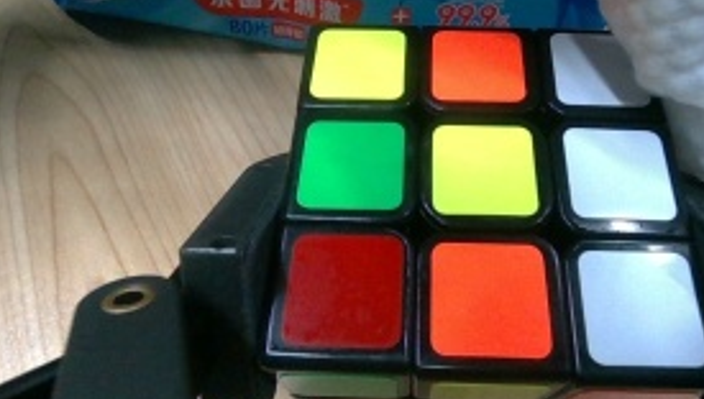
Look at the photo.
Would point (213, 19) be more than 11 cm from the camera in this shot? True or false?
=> True.
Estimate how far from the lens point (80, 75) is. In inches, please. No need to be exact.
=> 8
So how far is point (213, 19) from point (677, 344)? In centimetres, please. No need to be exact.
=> 18
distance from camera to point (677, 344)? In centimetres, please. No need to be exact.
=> 6
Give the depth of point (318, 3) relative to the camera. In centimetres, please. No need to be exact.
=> 18
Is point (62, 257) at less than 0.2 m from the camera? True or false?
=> True.
